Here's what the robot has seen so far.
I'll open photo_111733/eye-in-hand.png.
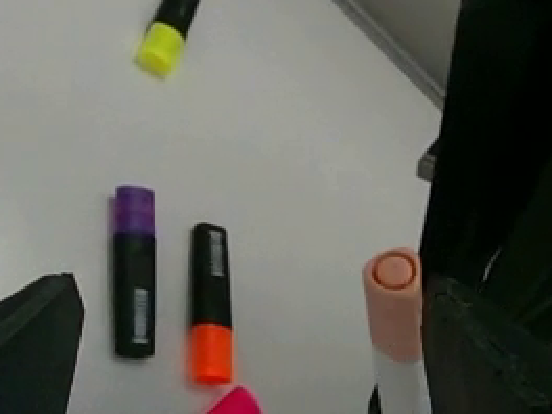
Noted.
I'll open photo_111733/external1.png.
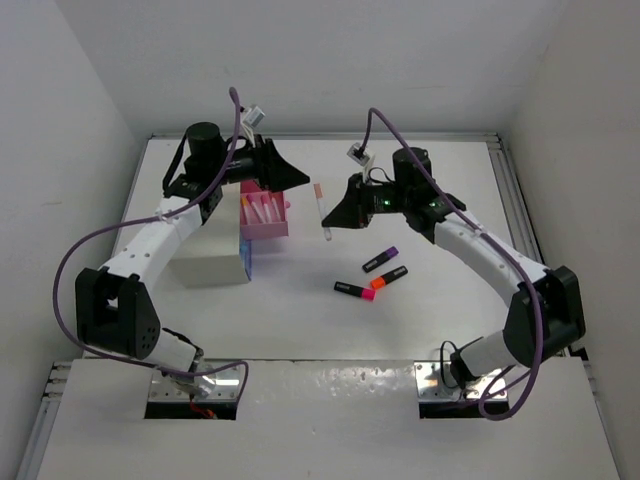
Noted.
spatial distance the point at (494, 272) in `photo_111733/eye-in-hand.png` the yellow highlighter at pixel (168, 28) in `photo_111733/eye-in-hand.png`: 416 mm
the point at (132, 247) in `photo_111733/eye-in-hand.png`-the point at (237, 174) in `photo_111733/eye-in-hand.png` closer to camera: the point at (132, 247) in `photo_111733/eye-in-hand.png`
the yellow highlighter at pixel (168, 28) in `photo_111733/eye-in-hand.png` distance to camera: 587 mm
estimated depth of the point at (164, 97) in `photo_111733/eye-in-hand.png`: 578 mm
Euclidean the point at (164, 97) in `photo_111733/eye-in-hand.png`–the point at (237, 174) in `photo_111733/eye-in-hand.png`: 75 mm
